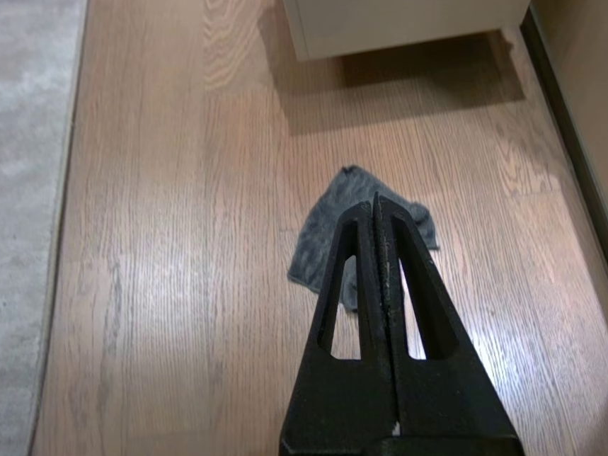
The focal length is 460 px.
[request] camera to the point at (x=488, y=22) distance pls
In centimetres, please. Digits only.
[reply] 71.1
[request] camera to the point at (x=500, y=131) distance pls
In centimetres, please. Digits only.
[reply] 77.5
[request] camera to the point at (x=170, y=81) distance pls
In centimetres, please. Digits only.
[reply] 92.0
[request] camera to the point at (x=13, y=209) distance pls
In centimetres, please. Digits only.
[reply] 84.9
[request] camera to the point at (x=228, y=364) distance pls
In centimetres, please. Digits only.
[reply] 69.3
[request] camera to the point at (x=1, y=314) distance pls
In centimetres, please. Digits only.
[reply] 77.3
